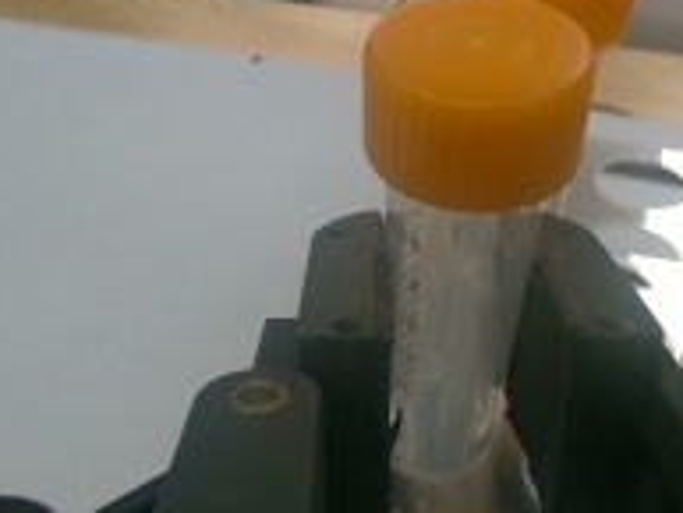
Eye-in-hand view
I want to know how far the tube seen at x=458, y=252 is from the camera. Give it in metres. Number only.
0.066

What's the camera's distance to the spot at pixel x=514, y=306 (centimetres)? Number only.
7.5

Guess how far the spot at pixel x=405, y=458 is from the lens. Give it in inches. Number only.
3.6

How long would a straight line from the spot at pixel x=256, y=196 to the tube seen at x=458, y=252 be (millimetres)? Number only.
220

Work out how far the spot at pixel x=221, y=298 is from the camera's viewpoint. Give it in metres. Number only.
0.243

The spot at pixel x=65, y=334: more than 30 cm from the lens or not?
no

